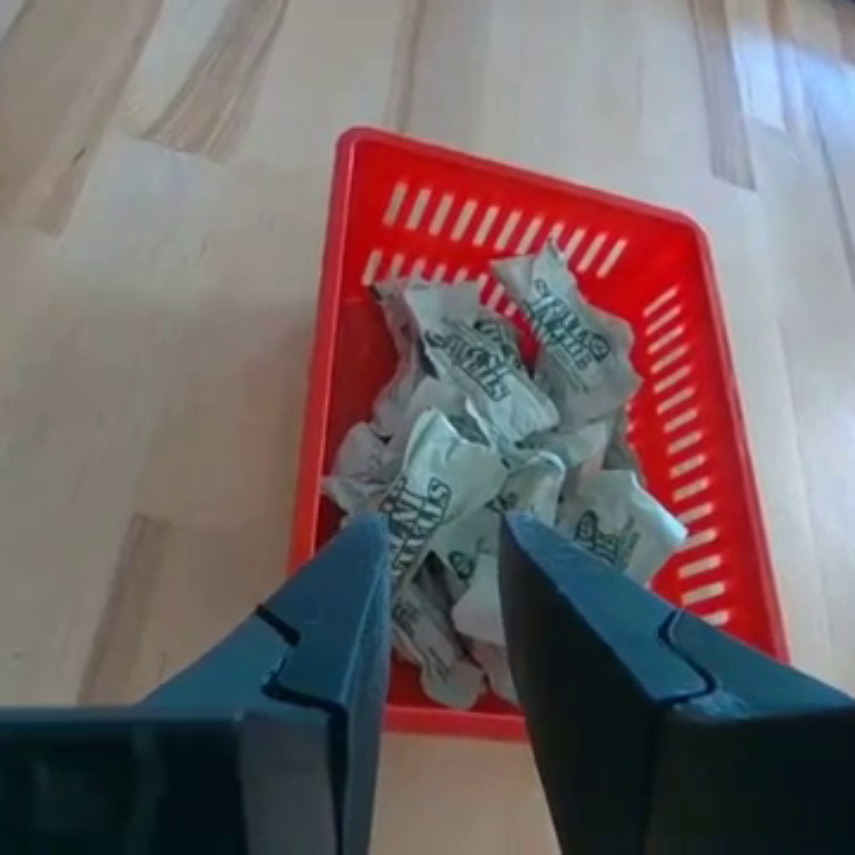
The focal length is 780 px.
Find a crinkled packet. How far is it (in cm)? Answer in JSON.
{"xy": [585, 369], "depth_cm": 22.3}
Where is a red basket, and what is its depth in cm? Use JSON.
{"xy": [435, 210], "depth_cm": 22.3}
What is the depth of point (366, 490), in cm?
19.9
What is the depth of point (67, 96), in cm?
25.5
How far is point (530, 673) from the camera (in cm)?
9.4
